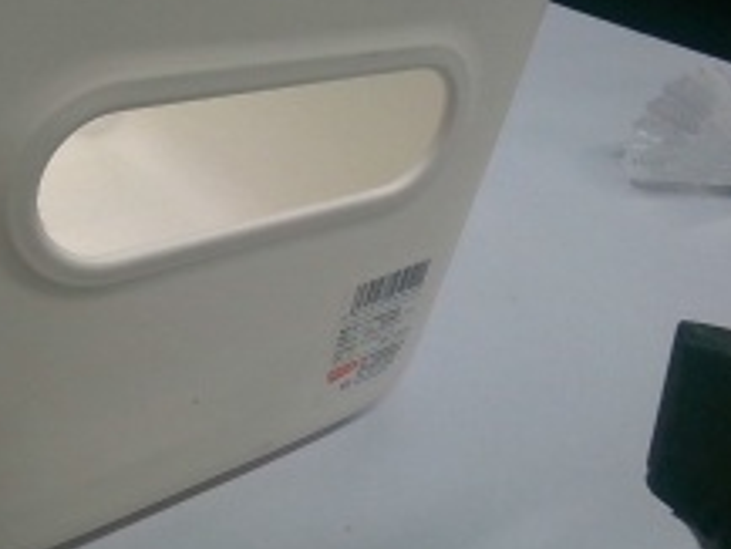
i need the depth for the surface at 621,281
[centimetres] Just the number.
33.6
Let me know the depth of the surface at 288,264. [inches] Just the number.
6.4
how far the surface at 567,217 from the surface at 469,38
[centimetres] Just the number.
22.8
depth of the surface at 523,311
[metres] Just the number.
0.300
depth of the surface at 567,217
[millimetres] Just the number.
377
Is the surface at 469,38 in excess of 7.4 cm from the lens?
yes
